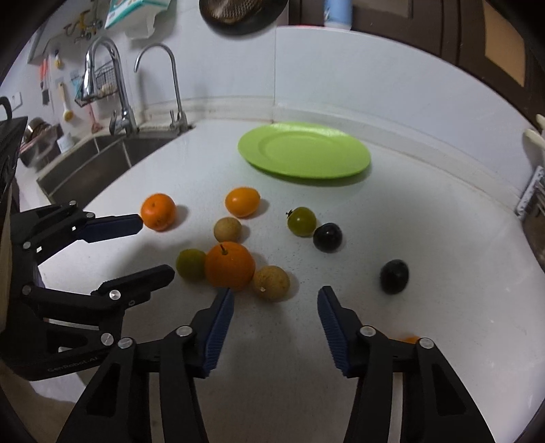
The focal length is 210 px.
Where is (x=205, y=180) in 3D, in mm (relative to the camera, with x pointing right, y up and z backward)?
(-99, 77, -278)

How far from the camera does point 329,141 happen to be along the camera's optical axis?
0.358 metres

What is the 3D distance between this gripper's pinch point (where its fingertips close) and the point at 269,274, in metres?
0.023

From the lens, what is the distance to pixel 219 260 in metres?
0.150

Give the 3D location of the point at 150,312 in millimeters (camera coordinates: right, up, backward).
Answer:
(-107, -67, -148)

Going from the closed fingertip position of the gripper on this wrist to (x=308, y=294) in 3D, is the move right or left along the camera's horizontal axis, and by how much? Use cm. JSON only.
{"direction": "right", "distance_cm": 2.6}

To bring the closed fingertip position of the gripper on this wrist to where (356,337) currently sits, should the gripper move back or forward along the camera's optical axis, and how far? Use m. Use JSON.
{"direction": "back", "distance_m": 0.056}

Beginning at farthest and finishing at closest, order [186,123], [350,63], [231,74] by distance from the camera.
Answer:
[186,123] > [231,74] > [350,63]

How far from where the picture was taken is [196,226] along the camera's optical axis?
21.6 centimetres

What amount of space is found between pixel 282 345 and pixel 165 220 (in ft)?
0.540

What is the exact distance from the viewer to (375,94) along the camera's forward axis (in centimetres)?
32.4

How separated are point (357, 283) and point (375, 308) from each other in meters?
0.028

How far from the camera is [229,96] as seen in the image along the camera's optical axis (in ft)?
1.477

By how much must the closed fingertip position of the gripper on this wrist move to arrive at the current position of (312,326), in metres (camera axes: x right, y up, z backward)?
(0.027, -0.033, -0.018)

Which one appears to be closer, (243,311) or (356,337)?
(356,337)

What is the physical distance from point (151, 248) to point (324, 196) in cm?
21.2

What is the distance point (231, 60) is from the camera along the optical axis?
1.212ft

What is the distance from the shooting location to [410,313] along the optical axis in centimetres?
14.9

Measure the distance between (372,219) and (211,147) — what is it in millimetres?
303

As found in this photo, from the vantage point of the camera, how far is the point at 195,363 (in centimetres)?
6.1

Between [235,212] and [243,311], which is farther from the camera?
[235,212]

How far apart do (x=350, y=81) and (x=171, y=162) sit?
0.385m

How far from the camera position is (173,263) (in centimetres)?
18.3

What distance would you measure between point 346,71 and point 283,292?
0.431 meters

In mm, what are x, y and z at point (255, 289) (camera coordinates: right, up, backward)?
(-14, -41, -151)

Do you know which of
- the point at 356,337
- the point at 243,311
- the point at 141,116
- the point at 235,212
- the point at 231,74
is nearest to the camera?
the point at 356,337
